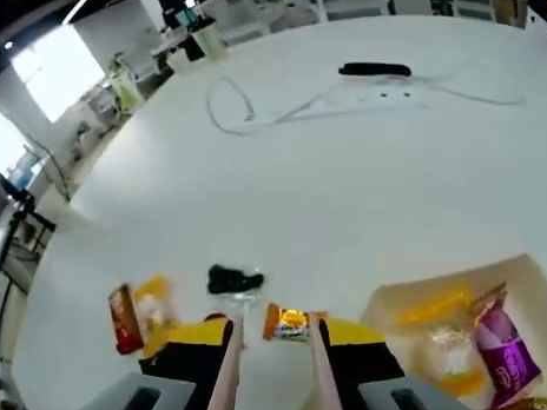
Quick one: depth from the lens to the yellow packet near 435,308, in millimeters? 117 mm.
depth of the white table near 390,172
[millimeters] 216 mm.
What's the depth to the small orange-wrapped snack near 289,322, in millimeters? 159 mm.
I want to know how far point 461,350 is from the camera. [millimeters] 96 mm.
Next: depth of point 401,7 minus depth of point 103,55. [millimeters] -1989 mm.
